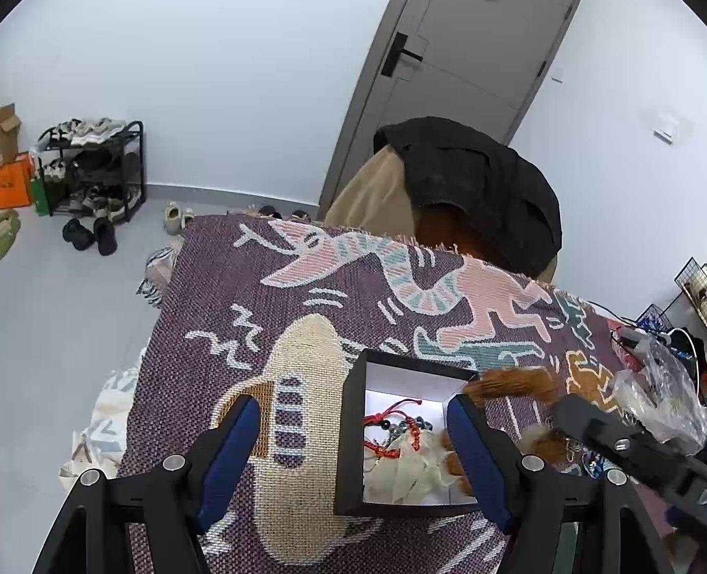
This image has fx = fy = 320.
Q1. Need depth of the spot at pixel (574, 195) from the camera. Reply in plain English.
A1. Roughly 1.088 m from the viewpoint.

Q2. Need depth of the spot at pixel (342, 127) from the camera. Reply in plain English.
A2. Roughly 1.440 m from the viewpoint.

Q3. Need depth of the spot at pixel (478, 463) from the camera. Reply in plain English.
A3. Roughly 0.081 m from the viewpoint.

